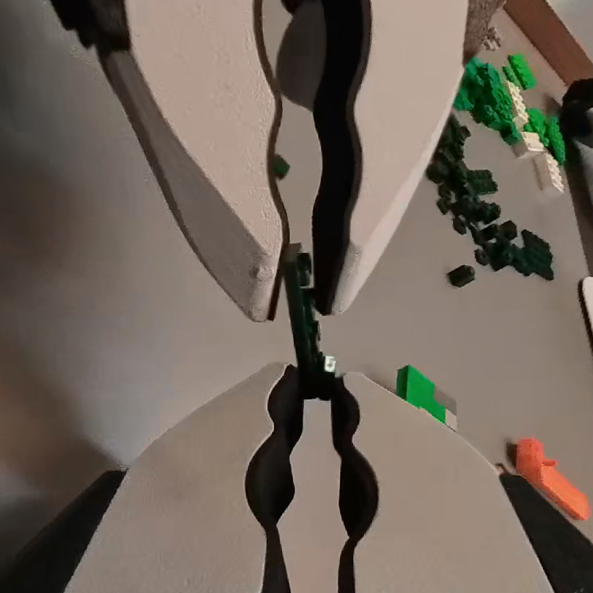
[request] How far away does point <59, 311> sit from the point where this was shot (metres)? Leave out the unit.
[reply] 0.165
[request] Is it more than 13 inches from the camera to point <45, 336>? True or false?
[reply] False.
